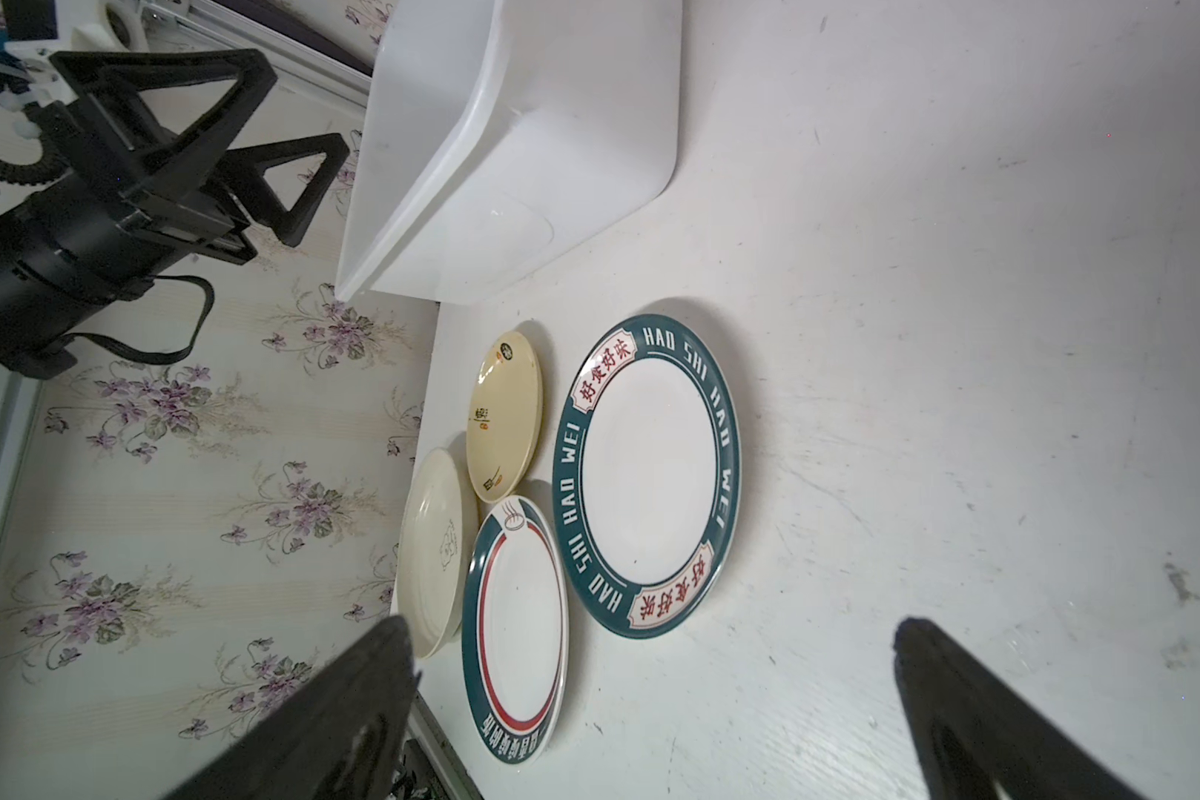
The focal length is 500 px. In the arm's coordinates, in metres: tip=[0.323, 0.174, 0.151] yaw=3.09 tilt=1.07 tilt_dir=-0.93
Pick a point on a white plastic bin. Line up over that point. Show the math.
White plastic bin: at (523, 98)
Going straight down, the gripper lands at: (946, 584)
Gap right in the image ≈ -0.127 m
Gap up in the image ≈ 0.218 m
Image right, in the arm's axes = (cos(yaw), sin(yaw)) = (cos(3.09), sin(3.09)) = (-0.999, 0.052)
Image up, in the arm's axes = (-sin(yaw), cos(yaw)) = (-0.052, -0.999)
Move = gap right × image right + gap up × image up = -0.127 × (-0.999, 0.052) + 0.218 × (-0.052, -0.999) = (0.116, -0.224) m
Goal = tip + move = (0.323, 0.174) + (0.116, -0.224) = (0.439, -0.050) m
Distance to move = √(0.116² + (-0.224)²) = 0.252 m
Lined up to begin with (within 0.02 m)? 0.252 ≥ 0.02, so no
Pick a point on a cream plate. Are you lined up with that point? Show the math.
Cream plate: at (503, 416)
Going straight down, the gripper lands at: (946, 584)
Gap right in the image ≈ -0.388 m
Gap up in the image ≈ 0.109 m
Image right, in the arm's axes = (cos(yaw), sin(yaw)) = (cos(3.09), sin(3.09)) = (-0.999, 0.052)
Image up, in the arm's axes = (-sin(yaw), cos(yaw)) = (-0.052, -0.999)
Move = gap right × image right + gap up × image up = -0.388 × (-0.999, 0.052) + 0.109 × (-0.052, -0.999) = (0.382, -0.129) m
Goal = tip + move = (0.323, 0.174) + (0.382, -0.129) = (0.705, 0.045) m
Distance to move = √(0.382² + (-0.129)²) = 0.403 m
Lined up (within 0.02 m)? 0.403 ≥ 0.02, so no
